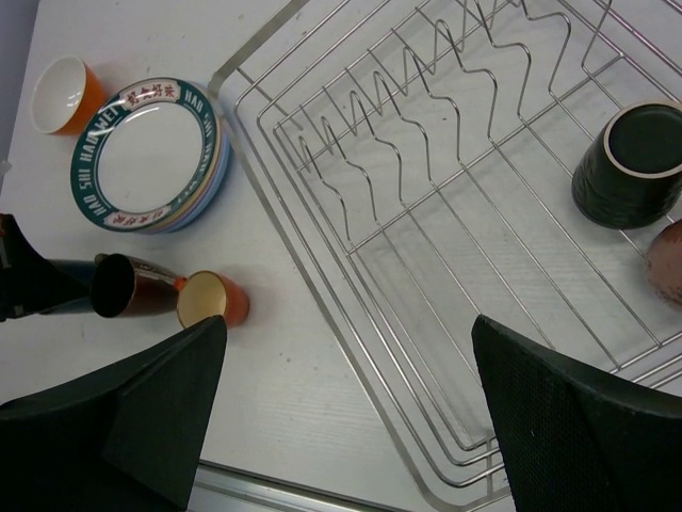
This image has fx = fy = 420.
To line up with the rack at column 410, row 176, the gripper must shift right.
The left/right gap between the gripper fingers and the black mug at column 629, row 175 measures 162 millimeters right.
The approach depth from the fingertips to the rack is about 241 millimeters.
